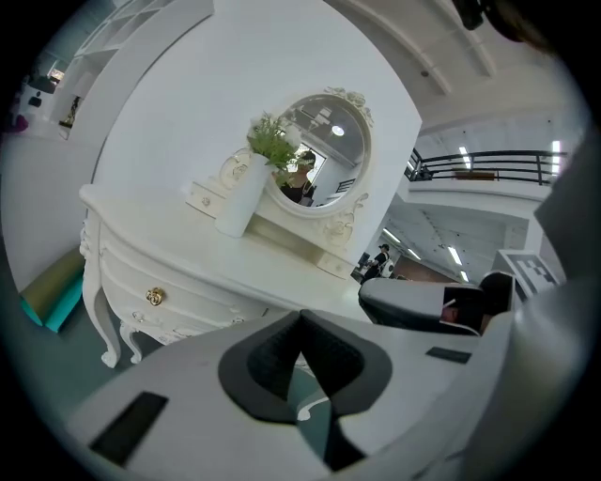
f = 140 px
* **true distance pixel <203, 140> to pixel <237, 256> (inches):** 21.2
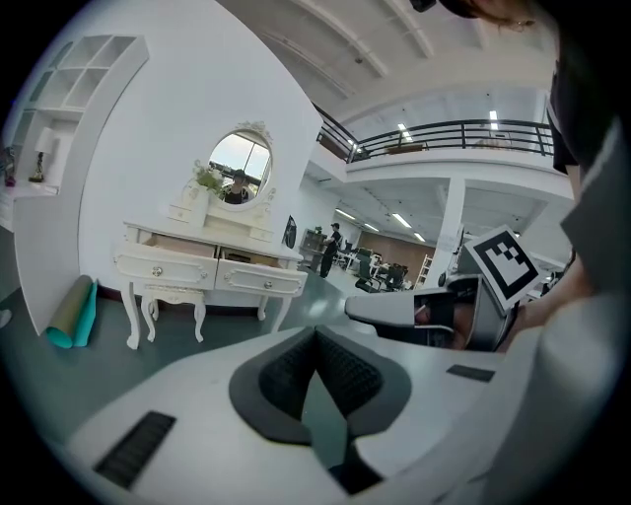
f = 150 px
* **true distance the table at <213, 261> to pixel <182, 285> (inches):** 5.4
